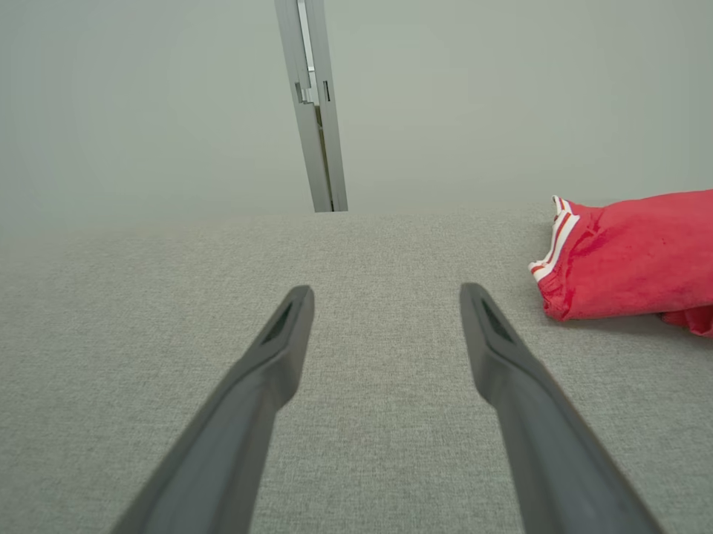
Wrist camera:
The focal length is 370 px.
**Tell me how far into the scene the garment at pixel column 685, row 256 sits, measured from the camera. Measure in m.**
0.228 m

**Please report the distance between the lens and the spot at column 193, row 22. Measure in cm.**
65.0 cm

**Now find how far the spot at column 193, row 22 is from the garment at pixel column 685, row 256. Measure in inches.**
31.1 in

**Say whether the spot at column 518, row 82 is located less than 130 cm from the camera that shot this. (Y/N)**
Y

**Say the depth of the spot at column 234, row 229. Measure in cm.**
45.8 cm

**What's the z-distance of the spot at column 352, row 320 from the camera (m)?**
0.282 m

